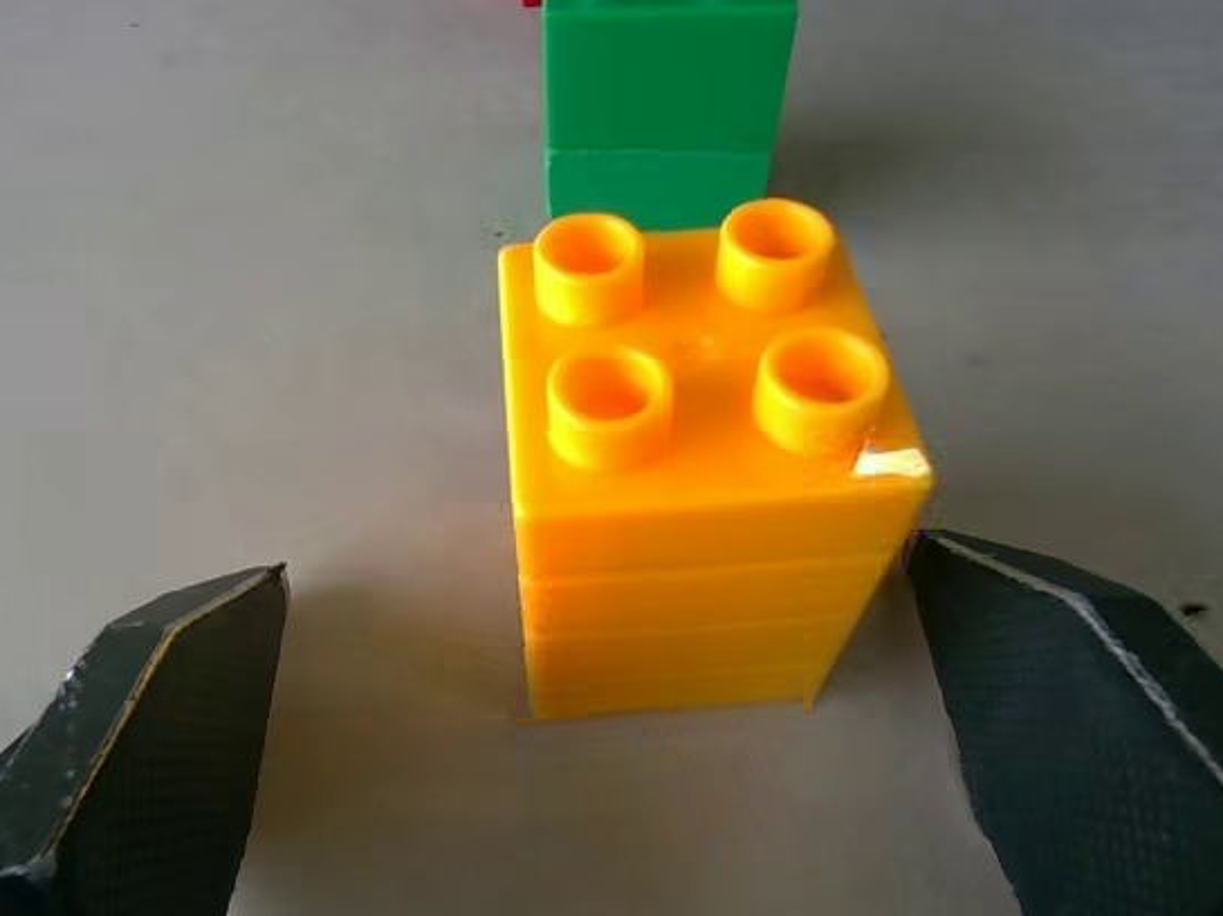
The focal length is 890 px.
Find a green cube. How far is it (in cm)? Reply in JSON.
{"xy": [642, 72], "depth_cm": 11.0}
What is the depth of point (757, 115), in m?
0.11
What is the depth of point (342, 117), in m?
0.16
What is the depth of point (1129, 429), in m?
0.11
